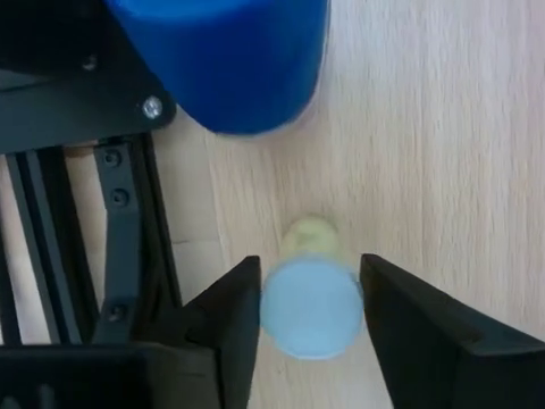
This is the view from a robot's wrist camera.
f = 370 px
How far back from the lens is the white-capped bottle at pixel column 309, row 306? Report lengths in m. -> 0.095
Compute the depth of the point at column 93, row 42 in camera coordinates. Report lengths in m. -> 0.172
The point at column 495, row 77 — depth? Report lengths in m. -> 0.134
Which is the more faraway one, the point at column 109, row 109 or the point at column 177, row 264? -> point at column 177, row 264
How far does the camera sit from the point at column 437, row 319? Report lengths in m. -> 0.066
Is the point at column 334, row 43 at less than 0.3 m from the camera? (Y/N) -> Y
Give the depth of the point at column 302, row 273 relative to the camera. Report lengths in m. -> 0.096
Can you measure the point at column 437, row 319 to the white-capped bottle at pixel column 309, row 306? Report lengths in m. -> 0.036
